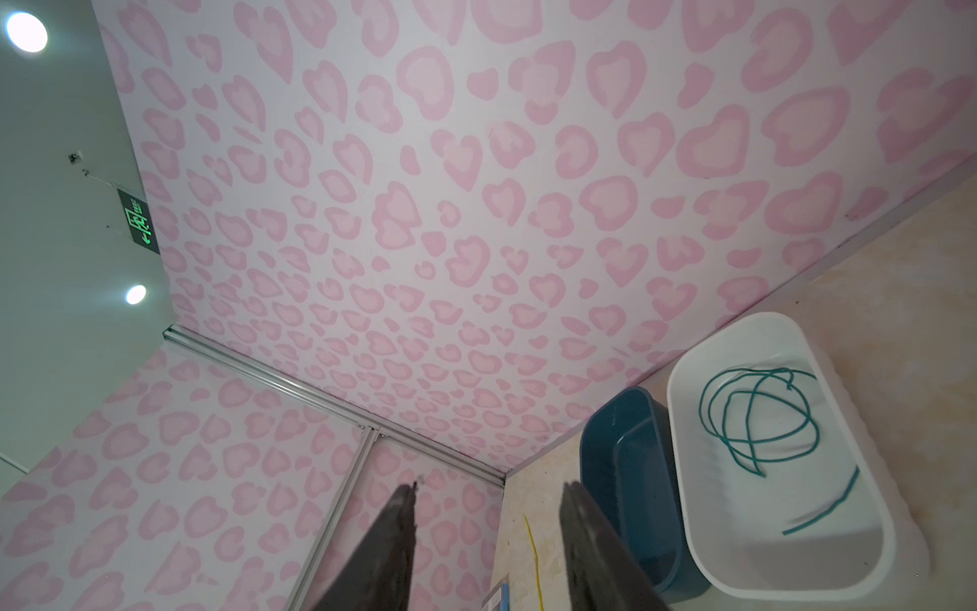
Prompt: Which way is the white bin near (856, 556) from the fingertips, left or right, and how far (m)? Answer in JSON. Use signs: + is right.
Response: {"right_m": 0.303}

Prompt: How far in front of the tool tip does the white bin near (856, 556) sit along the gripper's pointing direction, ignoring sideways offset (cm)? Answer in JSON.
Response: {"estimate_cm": 9.7}

